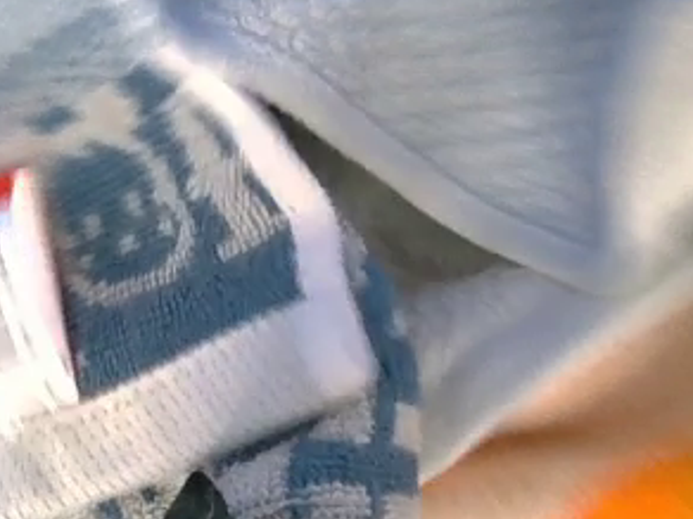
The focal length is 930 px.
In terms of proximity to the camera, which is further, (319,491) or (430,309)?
(430,309)

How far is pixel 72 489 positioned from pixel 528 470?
0.233 ft

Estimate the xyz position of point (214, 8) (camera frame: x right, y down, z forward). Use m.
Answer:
(-0.021, -0.038, 0.148)

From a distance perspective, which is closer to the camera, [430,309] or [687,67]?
[687,67]

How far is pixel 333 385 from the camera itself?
12.8 centimetres

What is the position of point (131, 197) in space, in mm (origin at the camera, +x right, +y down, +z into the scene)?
(-34, -10, 146)

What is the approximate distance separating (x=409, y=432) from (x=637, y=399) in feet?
0.125

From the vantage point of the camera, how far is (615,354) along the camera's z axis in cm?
14.3

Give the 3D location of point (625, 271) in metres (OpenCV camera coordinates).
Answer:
(0.040, 0.002, 0.139)

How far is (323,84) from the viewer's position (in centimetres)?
14.1

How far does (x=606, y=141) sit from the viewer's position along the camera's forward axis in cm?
13.6

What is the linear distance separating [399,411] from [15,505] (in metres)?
0.060

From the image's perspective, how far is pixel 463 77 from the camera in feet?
0.458

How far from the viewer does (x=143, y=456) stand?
0.431 feet

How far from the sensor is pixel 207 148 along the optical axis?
5.63 inches

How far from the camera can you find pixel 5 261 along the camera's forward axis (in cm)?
13.3

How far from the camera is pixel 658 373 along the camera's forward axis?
0.480 feet

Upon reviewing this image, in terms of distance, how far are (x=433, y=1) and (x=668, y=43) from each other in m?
0.032

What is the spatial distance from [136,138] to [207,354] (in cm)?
3.9

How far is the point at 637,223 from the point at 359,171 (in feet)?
0.140
